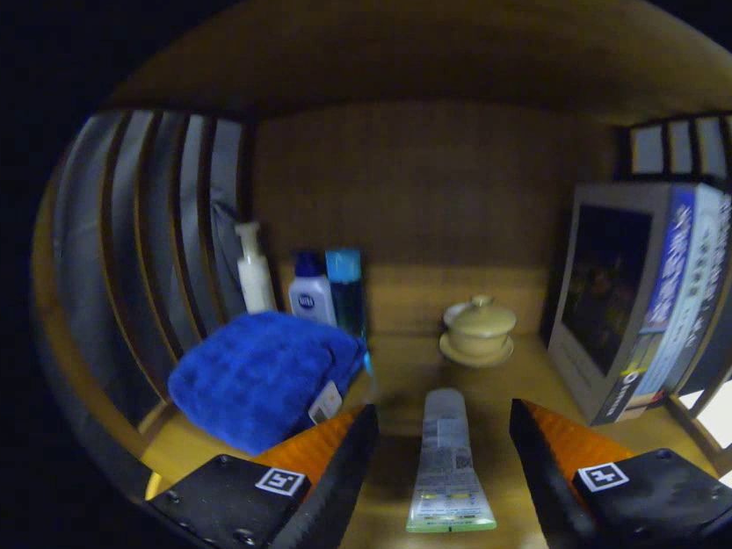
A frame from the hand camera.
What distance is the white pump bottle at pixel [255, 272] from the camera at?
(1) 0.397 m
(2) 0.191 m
1
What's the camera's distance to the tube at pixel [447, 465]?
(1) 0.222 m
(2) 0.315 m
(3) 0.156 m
3
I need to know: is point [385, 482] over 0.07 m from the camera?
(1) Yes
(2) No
1
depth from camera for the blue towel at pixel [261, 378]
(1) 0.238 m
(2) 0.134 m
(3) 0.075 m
1
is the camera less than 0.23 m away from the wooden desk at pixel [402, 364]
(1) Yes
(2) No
2
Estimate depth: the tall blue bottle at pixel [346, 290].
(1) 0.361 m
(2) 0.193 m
1
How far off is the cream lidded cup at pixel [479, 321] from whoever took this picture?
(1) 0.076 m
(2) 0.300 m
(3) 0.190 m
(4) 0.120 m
2
